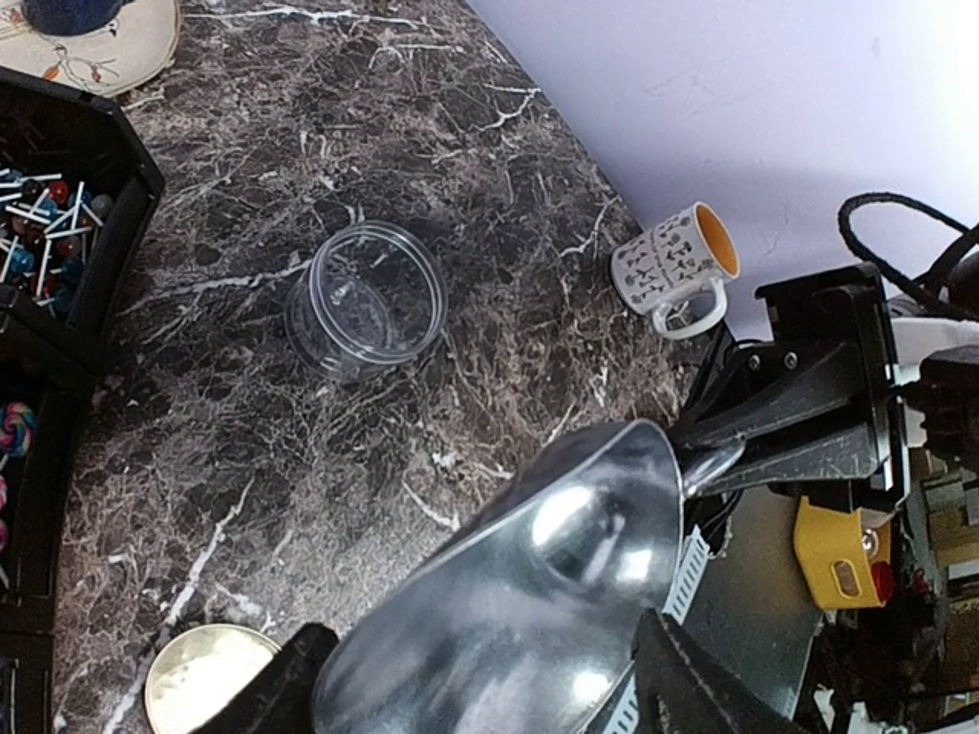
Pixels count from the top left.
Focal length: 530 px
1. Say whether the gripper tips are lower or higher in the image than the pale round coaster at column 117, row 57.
lower
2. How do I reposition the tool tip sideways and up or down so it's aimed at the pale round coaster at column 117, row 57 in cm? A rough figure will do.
left: 26 cm; up: 18 cm
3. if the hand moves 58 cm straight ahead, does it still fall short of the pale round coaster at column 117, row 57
nope
